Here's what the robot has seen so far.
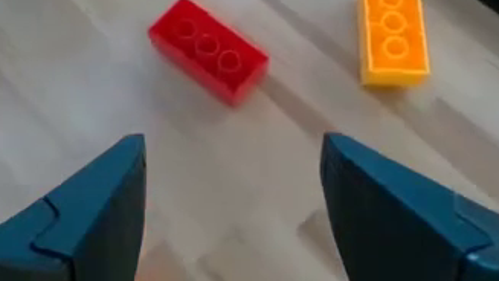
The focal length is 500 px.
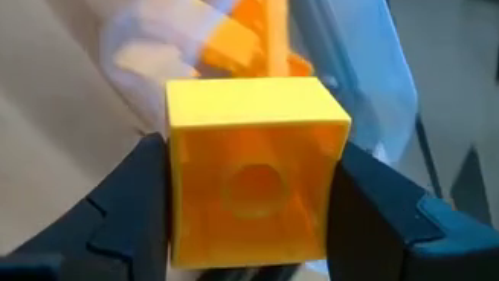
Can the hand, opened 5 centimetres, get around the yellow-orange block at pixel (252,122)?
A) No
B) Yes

B

